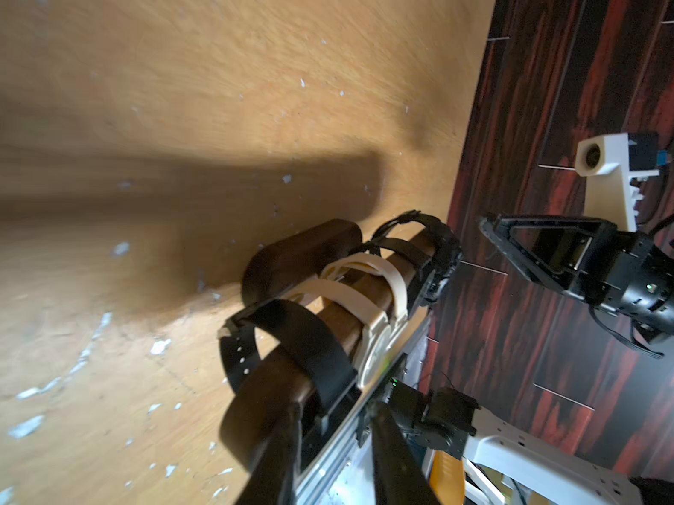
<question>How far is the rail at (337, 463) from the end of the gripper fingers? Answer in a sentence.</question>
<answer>The Euclidean distance from the gripper fingertips to the rail at (337, 463) is 40.2 cm.</answer>
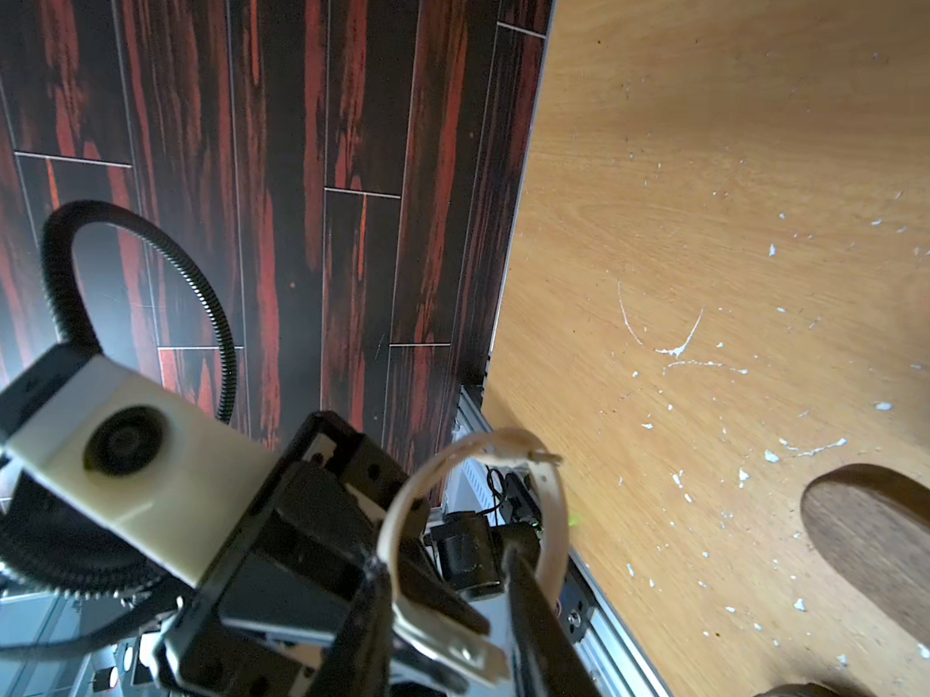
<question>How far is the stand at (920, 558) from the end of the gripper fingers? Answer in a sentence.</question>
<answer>The Euclidean distance from the gripper fingertips to the stand at (920, 558) is 19.0 cm.</answer>
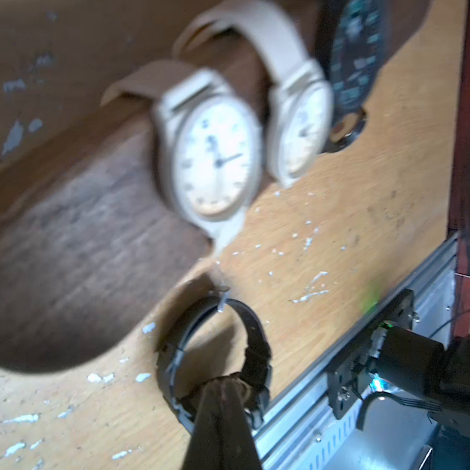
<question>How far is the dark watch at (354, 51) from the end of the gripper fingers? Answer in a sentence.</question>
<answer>The Euclidean distance from the gripper fingertips to the dark watch at (354, 51) is 12.2 cm.</answer>
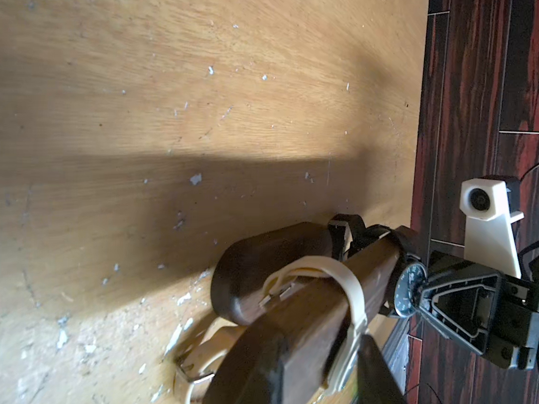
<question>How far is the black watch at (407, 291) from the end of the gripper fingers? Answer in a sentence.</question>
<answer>The Euclidean distance from the gripper fingertips to the black watch at (407, 291) is 16.5 cm.</answer>
